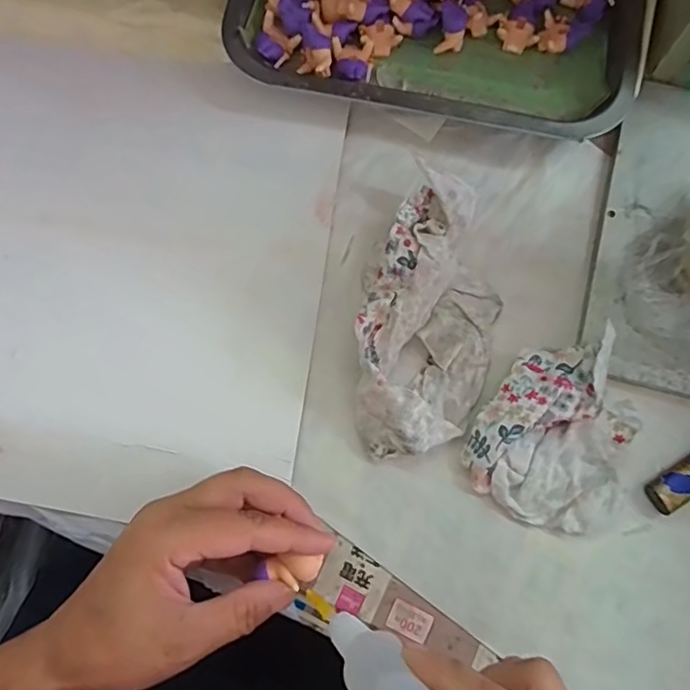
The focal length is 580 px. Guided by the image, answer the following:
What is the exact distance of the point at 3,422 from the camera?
344 mm

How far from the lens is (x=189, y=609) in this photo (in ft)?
0.885

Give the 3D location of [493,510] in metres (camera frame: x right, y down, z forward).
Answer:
(0.086, 0.096, 0.336)

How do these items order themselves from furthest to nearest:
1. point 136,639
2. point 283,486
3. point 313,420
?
point 313,420, point 283,486, point 136,639

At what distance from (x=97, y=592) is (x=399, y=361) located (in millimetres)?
201

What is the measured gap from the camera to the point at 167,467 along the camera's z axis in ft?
1.099

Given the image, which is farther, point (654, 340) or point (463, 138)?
point (463, 138)

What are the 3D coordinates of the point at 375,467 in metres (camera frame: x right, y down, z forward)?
(0.018, 0.072, 0.342)

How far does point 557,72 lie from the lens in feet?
1.255

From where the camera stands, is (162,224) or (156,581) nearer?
(156,581)

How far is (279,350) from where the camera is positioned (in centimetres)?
35.9

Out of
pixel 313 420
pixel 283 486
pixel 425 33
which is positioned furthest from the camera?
pixel 425 33

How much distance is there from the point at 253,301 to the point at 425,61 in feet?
0.643

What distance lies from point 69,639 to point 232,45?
0.344 m

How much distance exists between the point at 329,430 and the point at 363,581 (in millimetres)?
87

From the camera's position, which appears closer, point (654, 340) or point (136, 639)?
point (136, 639)

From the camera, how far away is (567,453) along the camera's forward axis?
32.9 centimetres

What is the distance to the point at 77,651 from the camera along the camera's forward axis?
25.8cm

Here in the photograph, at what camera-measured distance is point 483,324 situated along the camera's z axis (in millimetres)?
349

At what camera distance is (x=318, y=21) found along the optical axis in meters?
0.366

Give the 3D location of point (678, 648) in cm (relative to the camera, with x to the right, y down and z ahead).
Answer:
(18.1, 16.6, 31.6)

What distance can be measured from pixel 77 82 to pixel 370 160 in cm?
20.5

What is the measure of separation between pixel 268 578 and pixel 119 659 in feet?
0.248
